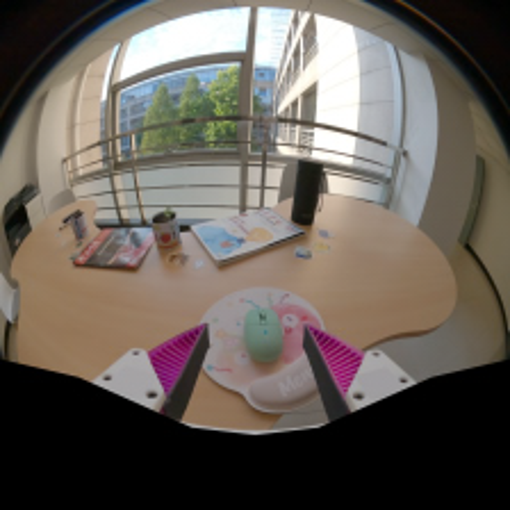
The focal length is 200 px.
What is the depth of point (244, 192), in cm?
178.4
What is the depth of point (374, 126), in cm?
163.8
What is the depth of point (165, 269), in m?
0.438
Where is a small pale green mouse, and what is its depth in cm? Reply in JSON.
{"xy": [262, 328], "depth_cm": 28.9}
